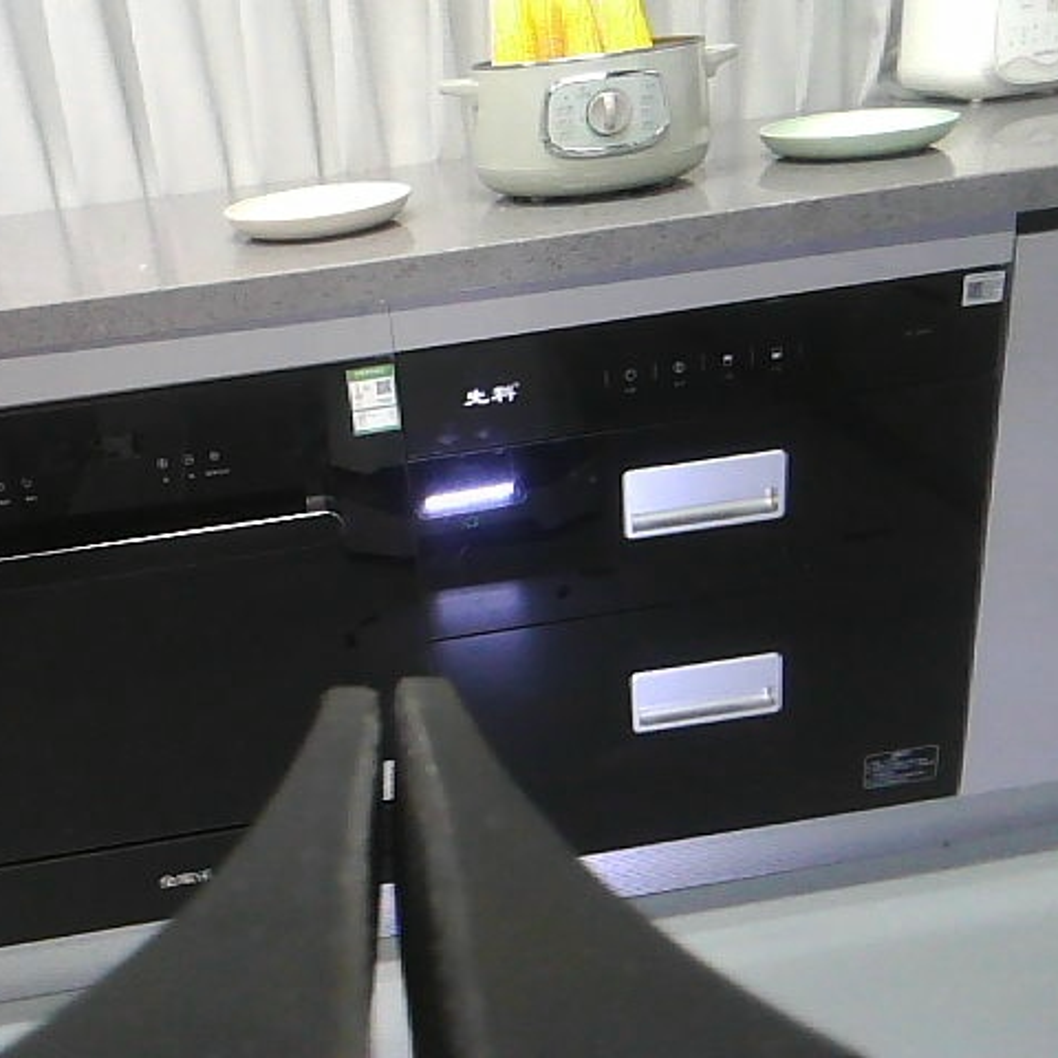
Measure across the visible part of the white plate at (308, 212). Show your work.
True size ≈ 17.1 cm
Edge pixels: (231, 222), (403, 200)
Apparent size = √((403 - 231)² + (222 - 200)²) = 173 px
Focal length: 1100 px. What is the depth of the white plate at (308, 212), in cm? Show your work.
Distance = focal length · true size / apparent size = 1100 · 17.1 / 173 = 108.7 cm
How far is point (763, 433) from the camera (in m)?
1.076
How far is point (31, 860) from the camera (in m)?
1.184
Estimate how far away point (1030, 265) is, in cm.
102.9
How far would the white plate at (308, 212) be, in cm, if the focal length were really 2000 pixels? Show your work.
Distance = focal length · true size / apparent size = 2000 · 17.1 / 173 = 197.7 cm
